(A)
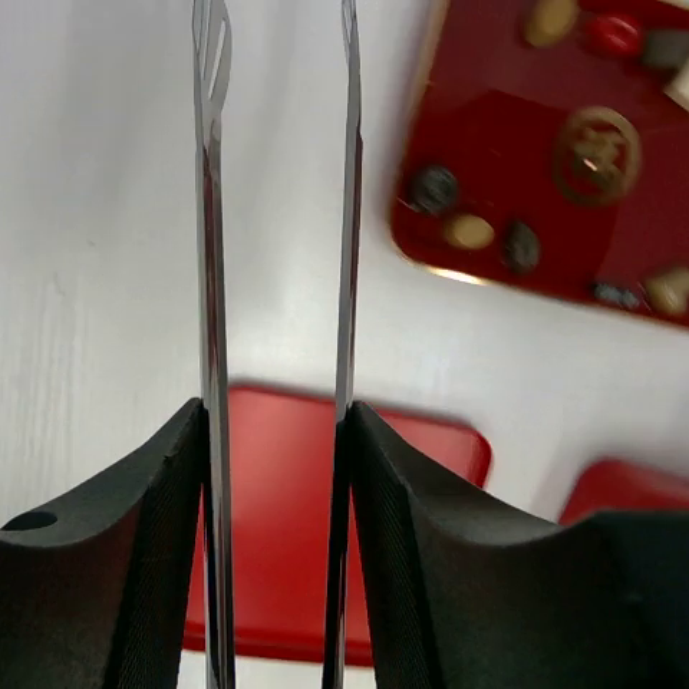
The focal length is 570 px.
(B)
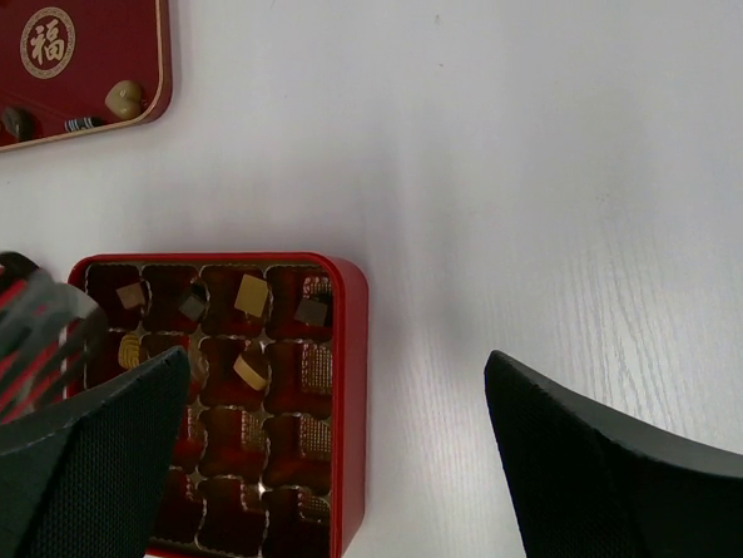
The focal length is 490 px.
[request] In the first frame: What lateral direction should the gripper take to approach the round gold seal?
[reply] right
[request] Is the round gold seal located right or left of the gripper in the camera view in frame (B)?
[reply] left
